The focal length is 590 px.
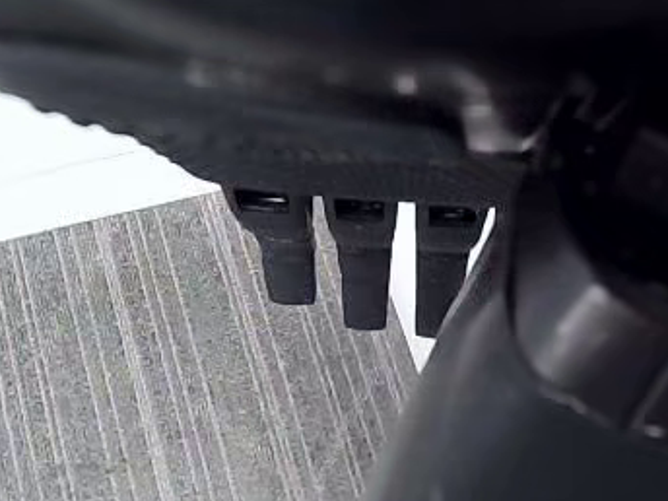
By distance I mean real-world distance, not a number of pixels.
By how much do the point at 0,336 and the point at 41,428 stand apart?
0.415 feet

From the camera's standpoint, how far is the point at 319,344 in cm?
79.0

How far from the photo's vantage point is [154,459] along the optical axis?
2.418 feet

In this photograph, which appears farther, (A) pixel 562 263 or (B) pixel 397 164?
(B) pixel 397 164

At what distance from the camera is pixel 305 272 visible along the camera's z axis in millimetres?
144

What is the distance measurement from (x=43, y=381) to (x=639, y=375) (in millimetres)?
837

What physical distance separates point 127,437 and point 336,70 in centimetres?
77.6

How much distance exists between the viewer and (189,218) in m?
0.865

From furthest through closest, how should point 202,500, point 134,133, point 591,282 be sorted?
point 202,500
point 134,133
point 591,282

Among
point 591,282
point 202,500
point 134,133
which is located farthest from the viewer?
point 202,500

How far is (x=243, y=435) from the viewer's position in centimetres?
74.5

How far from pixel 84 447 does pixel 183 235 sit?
28.9cm

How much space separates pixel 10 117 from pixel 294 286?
2.049 feet

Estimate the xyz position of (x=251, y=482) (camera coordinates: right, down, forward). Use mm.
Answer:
(-100, 282, 722)

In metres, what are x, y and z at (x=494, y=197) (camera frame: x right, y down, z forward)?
(0.020, -0.007, 0.072)

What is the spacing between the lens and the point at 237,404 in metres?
0.761

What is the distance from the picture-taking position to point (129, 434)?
2.460 feet

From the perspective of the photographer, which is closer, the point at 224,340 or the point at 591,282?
the point at 591,282

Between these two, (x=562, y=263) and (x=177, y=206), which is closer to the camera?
(x=562, y=263)

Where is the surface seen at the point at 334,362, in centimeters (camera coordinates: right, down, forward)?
(0.1, 14.7, 78.0)

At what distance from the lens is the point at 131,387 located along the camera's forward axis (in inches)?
30.45

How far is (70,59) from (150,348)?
77.9 centimetres

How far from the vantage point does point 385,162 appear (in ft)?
0.220
